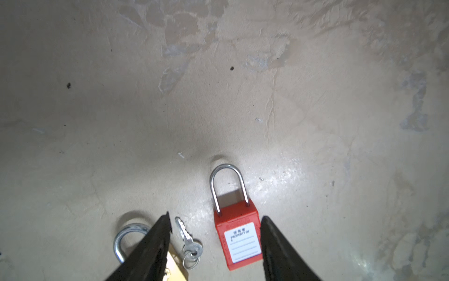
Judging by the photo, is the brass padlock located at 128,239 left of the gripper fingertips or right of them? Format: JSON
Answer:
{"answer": "left"}
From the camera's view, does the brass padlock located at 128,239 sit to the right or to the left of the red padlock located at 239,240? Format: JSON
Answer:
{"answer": "left"}
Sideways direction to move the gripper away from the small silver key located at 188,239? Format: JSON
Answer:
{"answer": "right"}
